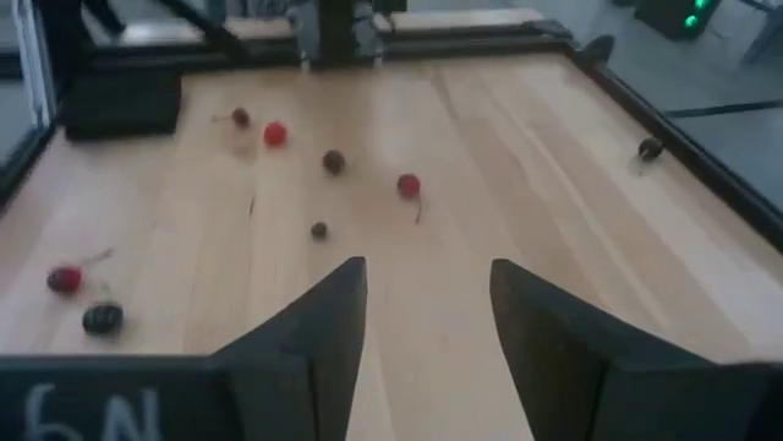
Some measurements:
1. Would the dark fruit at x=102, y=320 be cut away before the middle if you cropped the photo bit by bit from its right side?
no
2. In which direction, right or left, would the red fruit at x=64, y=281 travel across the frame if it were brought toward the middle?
right
